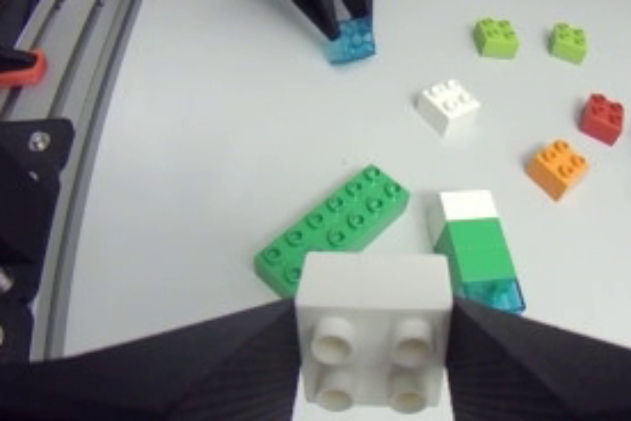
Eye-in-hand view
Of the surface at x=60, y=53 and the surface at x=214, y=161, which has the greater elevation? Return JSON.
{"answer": "surface at x=60, y=53"}
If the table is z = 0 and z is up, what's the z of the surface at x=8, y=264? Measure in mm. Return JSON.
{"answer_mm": 49}
